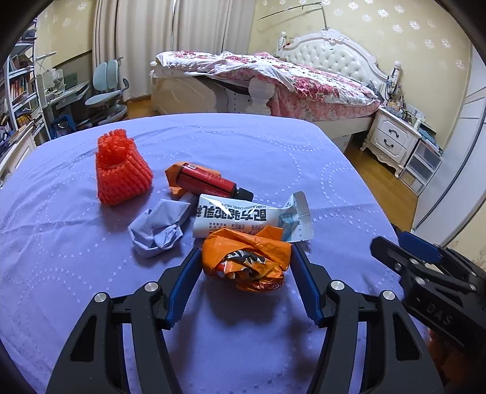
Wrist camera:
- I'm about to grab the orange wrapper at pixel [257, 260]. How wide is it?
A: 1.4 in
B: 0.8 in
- A
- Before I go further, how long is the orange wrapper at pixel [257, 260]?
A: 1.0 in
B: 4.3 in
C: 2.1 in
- C
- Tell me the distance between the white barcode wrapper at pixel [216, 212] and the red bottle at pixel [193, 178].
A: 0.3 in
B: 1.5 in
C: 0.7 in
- B
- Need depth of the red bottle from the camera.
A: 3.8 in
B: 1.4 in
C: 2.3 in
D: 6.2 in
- D
